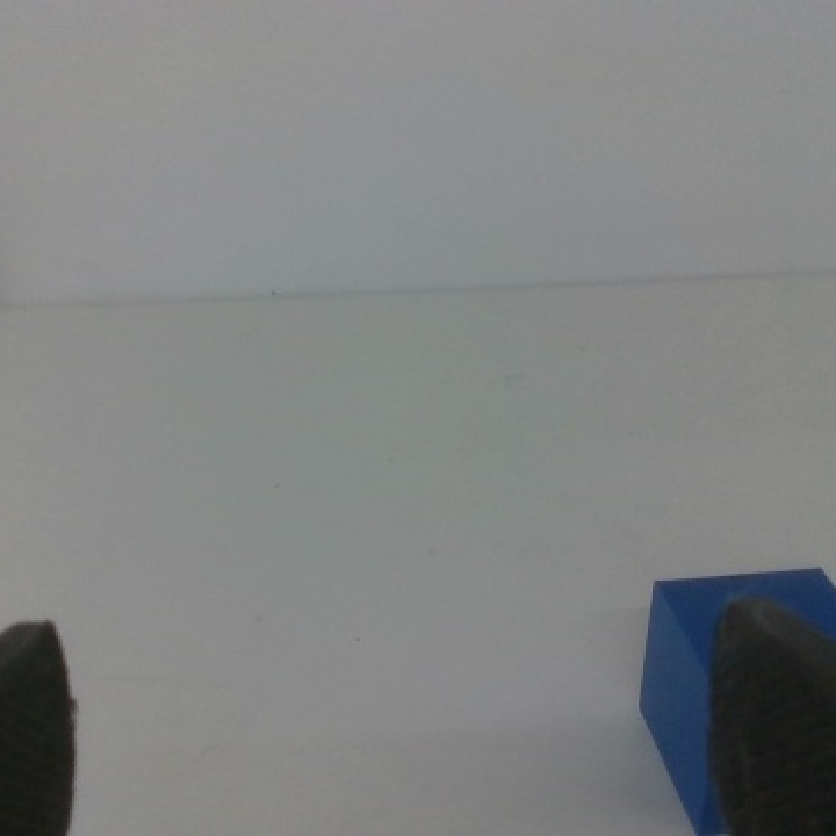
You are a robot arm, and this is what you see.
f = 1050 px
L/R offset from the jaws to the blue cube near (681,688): 8.6 cm right
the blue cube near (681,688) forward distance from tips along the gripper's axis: 15.1 cm
